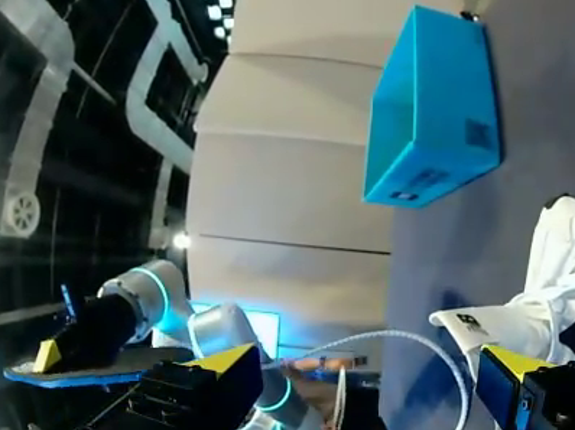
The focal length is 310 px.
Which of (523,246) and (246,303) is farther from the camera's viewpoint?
(246,303)

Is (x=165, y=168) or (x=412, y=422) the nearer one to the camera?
(x=412, y=422)

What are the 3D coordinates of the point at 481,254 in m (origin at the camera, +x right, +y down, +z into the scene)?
(0.289, 0.058, 0.387)

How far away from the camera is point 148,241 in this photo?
6.356 meters

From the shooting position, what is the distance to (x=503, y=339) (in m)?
0.143

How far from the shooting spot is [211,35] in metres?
5.493

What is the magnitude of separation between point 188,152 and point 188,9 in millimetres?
3168

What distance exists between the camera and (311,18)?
1901 mm

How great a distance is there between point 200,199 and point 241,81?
869 mm

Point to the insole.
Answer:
(83, 374)

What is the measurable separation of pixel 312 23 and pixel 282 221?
4.770ft

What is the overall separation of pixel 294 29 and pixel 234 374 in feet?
7.779

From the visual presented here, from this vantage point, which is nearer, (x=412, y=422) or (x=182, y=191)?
(x=412, y=422)

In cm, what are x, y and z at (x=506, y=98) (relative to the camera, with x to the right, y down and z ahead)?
(30.7, -18.4, 34.1)

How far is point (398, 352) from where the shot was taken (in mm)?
731

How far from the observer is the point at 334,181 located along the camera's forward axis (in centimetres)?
188.2

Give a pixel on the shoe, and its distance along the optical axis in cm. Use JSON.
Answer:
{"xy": [567, 303], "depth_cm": 14.4}

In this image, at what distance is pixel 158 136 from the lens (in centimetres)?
601.8

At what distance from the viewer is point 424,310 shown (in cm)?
59.3
